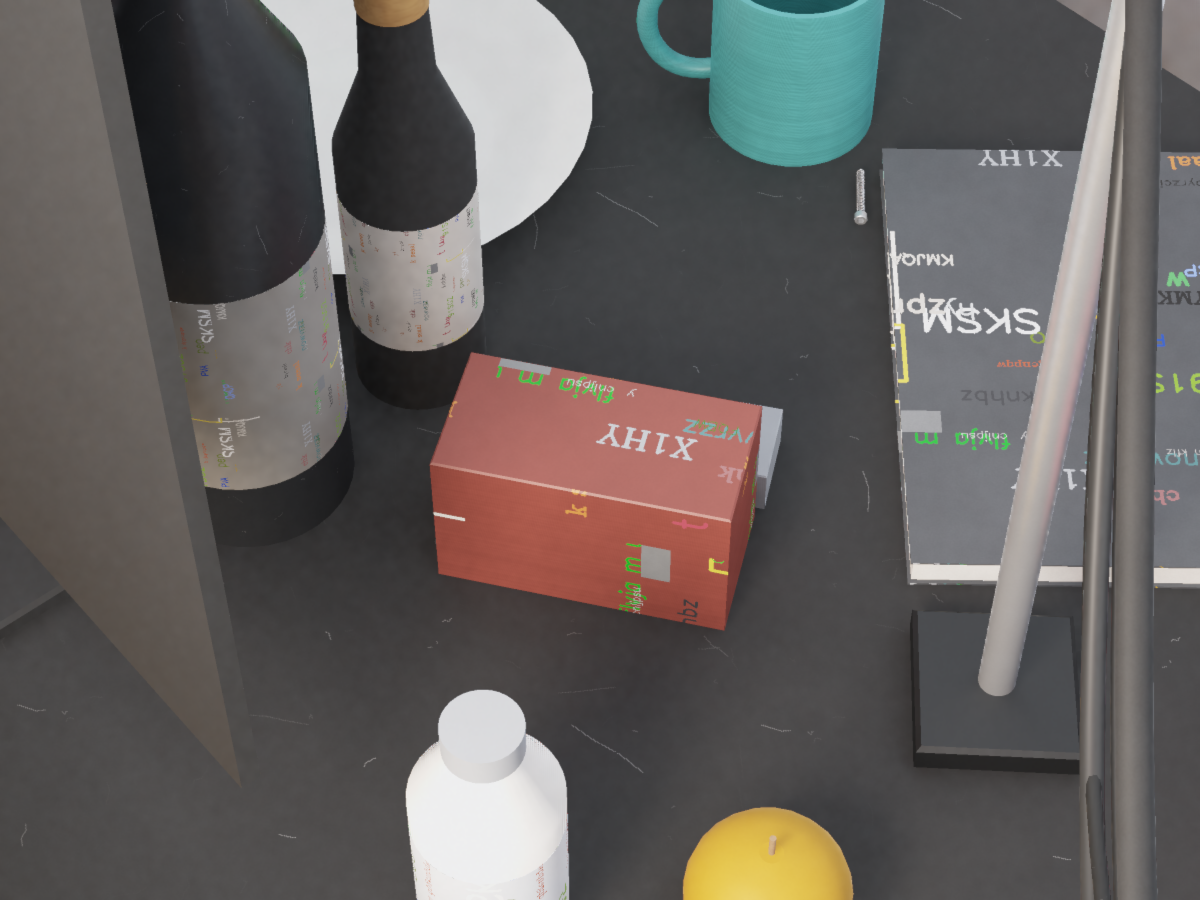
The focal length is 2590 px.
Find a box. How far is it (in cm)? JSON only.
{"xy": [596, 489], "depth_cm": 104.1}
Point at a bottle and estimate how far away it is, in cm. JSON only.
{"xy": [487, 808], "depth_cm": 89.8}
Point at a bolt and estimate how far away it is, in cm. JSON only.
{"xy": [860, 212], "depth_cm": 123.6}
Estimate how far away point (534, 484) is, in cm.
104.3
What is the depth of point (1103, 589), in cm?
80.6
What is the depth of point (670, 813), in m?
1.034
